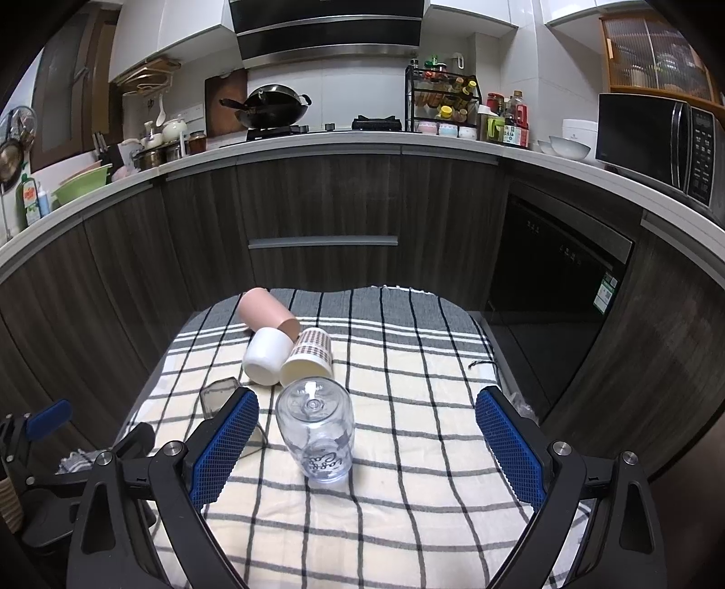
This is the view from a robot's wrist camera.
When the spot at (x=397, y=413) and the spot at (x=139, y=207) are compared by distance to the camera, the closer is the spot at (x=397, y=413).
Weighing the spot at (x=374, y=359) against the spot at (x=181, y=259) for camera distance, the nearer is the spot at (x=374, y=359).
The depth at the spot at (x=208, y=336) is 47.3 centimeters.
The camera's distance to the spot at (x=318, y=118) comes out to 119.0 centimeters.
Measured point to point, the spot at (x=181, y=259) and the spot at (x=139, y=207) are 35.3 centimeters apart.
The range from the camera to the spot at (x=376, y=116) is 118.8 centimeters.
